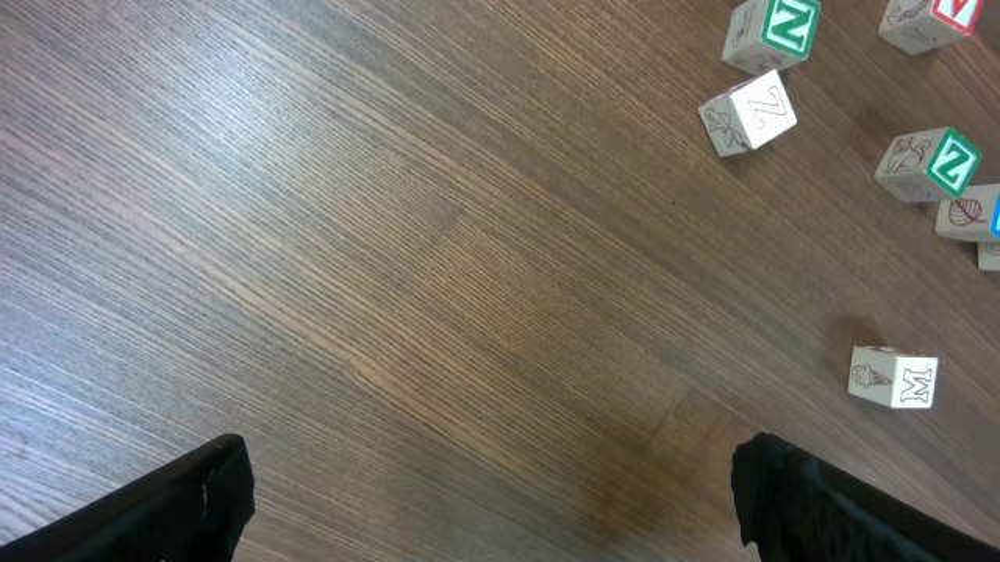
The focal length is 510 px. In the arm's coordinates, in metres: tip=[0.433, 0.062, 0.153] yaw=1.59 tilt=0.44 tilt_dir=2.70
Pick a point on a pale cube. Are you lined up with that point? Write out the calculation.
Pale cube: pixel (894, 375)
Going straight down, the gripper lands at: (431, 328)
Gap right in the picture ≈ 0.257 m
Gap up in the picture ≈ -0.030 m
Picture right, in the arm's axes = (cos(yaw), sin(yaw)) = (cos(1.59), sin(1.59)) = (-0.019, 1.000)
Picture up, in the arm's axes = (-sin(yaw), cos(yaw)) = (-1.000, -0.019)
Move = gap right × picture right + gap up × picture up = 0.257 × (-0.019, 1.000) + (-0.030) × (-1.000, -0.019) = (0.025, 0.258) m
Goal = tip + move = (0.433, 0.062) + (0.025, 0.258) = (0.458, 0.320) m
Distance to move = √(0.025² + 0.258²) = 0.259 m
Lined up (within 0.02 m)? 0.259 ≥ 0.02, so no
